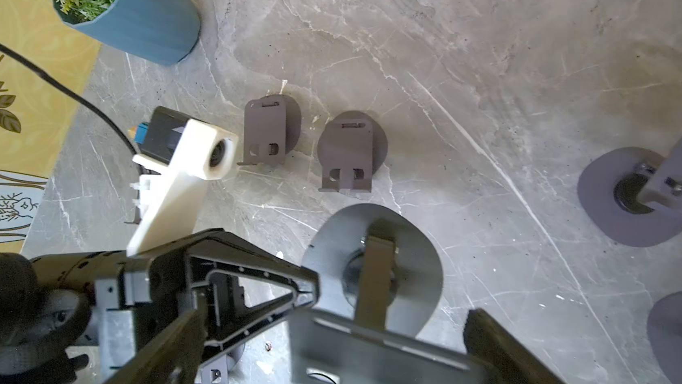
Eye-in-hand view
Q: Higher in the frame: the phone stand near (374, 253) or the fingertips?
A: the phone stand near (374, 253)
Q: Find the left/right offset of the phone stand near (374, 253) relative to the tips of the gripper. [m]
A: 0.024 to the right
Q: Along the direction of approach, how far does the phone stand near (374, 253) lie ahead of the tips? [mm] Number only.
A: 52
